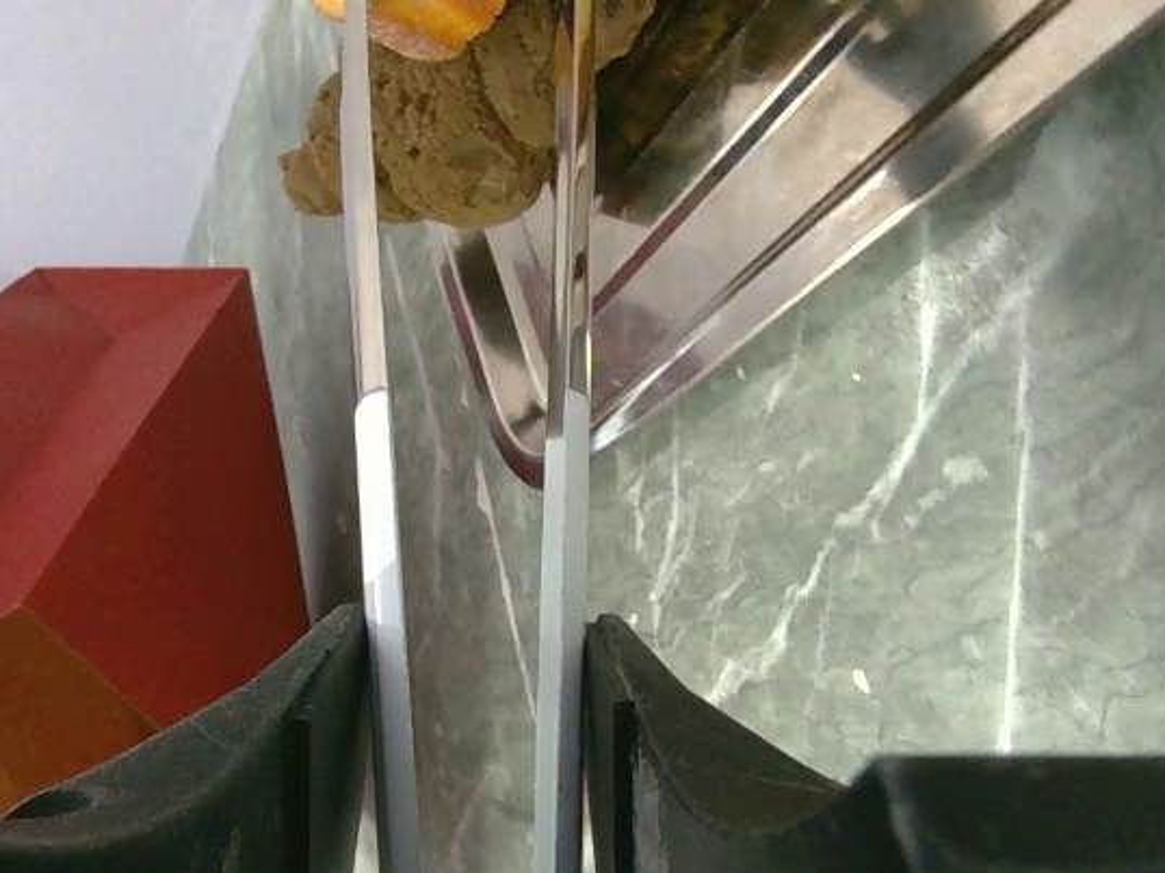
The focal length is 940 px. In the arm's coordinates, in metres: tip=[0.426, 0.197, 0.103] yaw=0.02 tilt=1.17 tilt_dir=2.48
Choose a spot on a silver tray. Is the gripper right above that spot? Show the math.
Silver tray: at (856, 98)
Where the gripper would land: (892, 553)
Offset right in the picture ~ -0.014 m
Offset up in the picture ~ 0.088 m
Picture right, in the arm's axes = (cos(yaw), sin(yaw)) = (cos(0.02), sin(0.02)) = (1.000, 0.020)
Picture up, in the arm's axes = (-sin(yaw), cos(yaw)) = (-0.020, 1.000)
Move = offset right * picture right + offset up * picture up = -0.014 * (1.000, 0.020) + 0.088 * (-0.020, 1.000) = (-0.016, 0.088) m
New position = tip + move = (0.426, 0.197) + (-0.016, 0.088) = (0.410, 0.285) m
Length of the move = sqrt((-0.016)**2 + 0.088**2) = 0.089 m
Lined up (within 0.02 m)? 0.089 >= 0.02, so no
